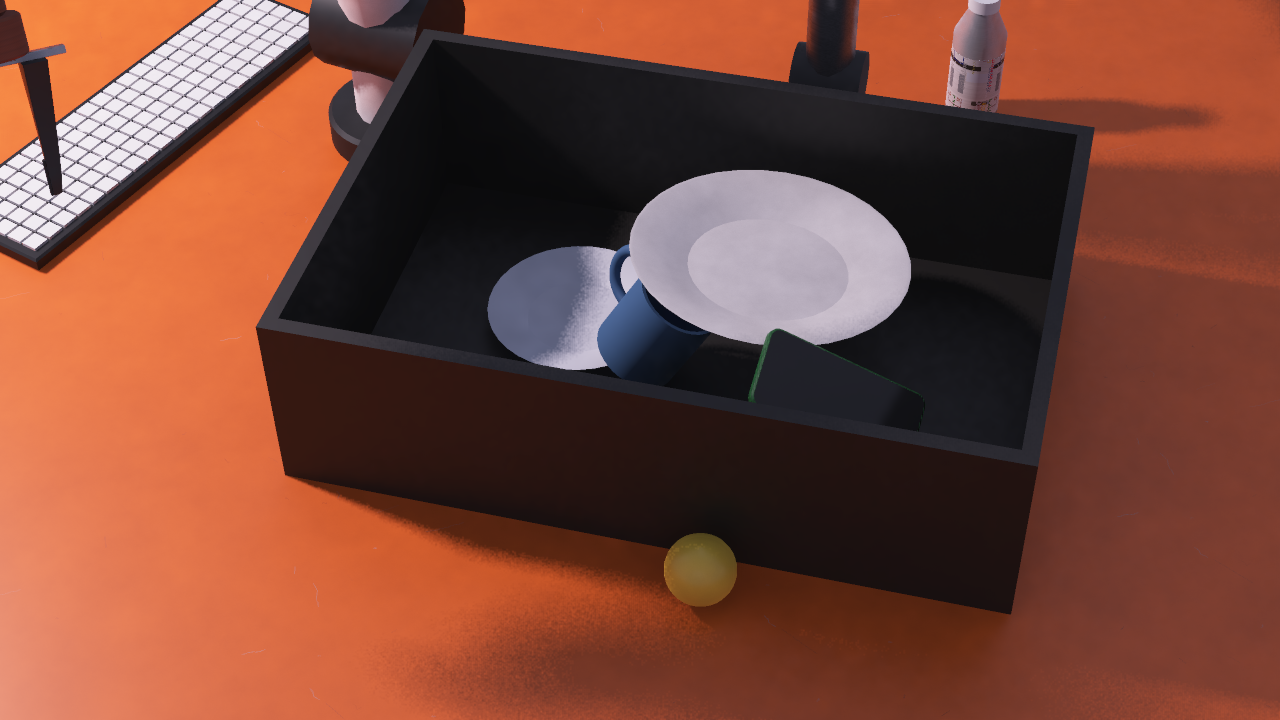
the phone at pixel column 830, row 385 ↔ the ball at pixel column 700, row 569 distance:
0.18 metres
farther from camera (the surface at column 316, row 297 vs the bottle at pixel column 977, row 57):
the bottle at pixel column 977, row 57
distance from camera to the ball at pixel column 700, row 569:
1.57 metres
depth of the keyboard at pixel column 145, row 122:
2.02 metres
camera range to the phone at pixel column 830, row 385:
1.63 metres
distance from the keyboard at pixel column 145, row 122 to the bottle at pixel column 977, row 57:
0.81 metres
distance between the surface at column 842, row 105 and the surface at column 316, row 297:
0.48 metres
